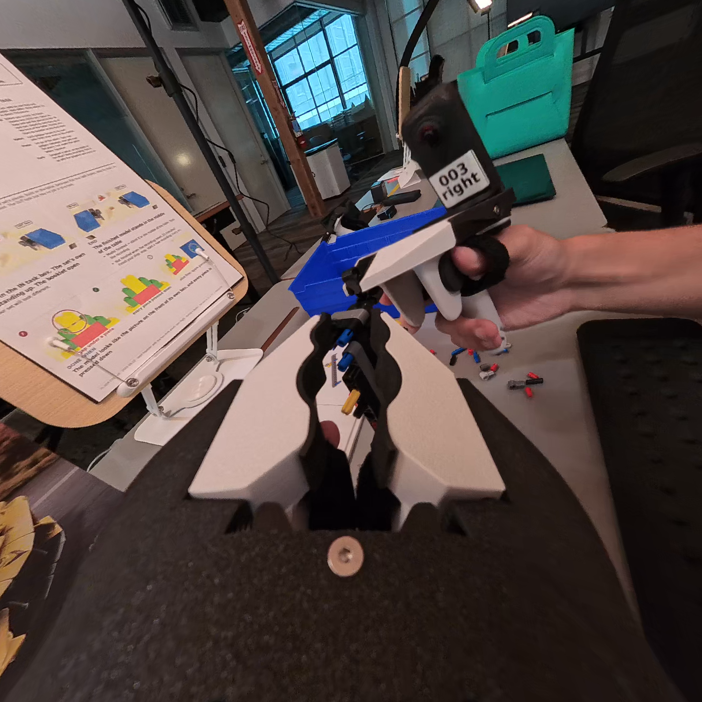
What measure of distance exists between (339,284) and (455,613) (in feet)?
1.512

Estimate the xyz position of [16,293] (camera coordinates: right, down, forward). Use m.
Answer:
(-0.370, -0.064, 0.327)

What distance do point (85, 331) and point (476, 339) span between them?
0.436m

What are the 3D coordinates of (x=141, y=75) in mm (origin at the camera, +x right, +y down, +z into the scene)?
(-2569, -3393, 3629)

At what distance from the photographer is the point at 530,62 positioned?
0.884m

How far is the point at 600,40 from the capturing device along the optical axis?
416.6 centimetres

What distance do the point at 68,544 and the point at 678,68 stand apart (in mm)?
1524

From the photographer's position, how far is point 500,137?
1009 millimetres

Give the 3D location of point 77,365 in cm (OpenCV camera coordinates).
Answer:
(-31.7, 1.6, 34.2)

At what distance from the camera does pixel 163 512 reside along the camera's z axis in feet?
0.195

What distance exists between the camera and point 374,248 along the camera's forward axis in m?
0.634

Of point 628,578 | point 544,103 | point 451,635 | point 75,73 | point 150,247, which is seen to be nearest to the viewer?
point 451,635

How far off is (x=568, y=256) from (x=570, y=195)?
585 mm

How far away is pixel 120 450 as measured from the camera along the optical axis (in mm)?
496

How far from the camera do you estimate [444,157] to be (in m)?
0.231

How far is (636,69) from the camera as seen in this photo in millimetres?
848

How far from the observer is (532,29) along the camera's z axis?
33.21 inches

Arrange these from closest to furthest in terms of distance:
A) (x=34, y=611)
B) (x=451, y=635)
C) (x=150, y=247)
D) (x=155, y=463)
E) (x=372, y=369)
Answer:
(x=451, y=635), (x=155, y=463), (x=372, y=369), (x=34, y=611), (x=150, y=247)

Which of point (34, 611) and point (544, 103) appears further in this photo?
point (544, 103)

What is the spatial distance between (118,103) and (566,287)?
16.378 feet

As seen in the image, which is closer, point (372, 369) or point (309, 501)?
point (372, 369)

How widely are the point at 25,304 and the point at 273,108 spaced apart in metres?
4.606

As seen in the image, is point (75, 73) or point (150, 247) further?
point (75, 73)
